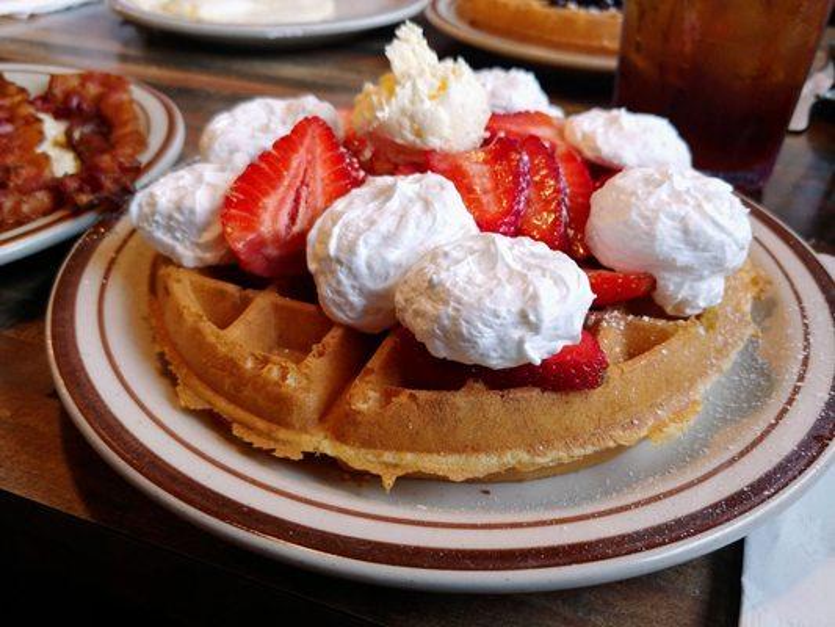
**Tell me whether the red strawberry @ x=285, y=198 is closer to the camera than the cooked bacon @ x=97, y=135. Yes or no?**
yes

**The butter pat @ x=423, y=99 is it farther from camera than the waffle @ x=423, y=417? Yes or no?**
yes

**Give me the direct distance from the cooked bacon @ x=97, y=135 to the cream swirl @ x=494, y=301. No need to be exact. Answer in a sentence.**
Measured point to point, the cooked bacon @ x=97, y=135 and the cream swirl @ x=494, y=301 are 26 centimetres apart.

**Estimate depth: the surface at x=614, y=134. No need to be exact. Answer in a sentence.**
Seen from the camera, the surface at x=614, y=134 lies at a depth of 40 centimetres.

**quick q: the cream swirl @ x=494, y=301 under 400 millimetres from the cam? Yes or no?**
yes

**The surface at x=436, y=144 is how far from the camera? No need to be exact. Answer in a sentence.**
The range from the camera to the surface at x=436, y=144 is 39 centimetres.

